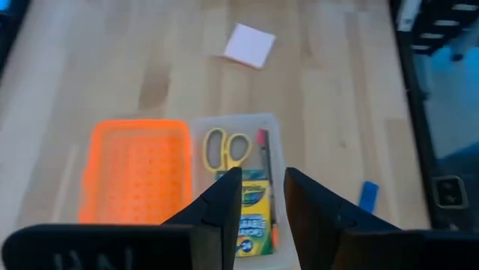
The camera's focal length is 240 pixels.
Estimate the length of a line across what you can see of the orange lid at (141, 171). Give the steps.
Physical size ≈ 14.2 cm
Edges: (84, 171), (190, 171)
Apparent size = 190 − 84 = 106 px
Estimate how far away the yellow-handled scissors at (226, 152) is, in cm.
38.2
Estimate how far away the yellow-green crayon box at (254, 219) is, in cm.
32.5
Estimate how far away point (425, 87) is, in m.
0.47
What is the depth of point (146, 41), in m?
0.45
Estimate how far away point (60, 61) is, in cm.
42.8
